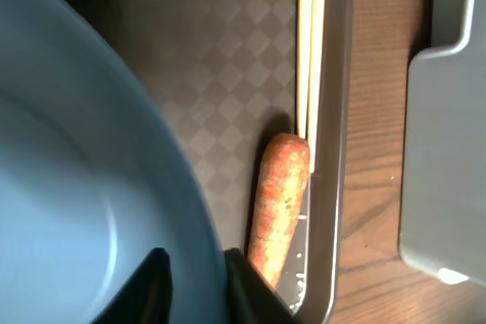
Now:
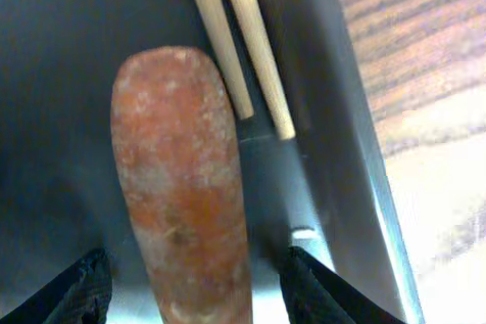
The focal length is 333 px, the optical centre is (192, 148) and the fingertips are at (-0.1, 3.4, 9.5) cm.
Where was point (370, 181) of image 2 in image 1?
[336, 217]
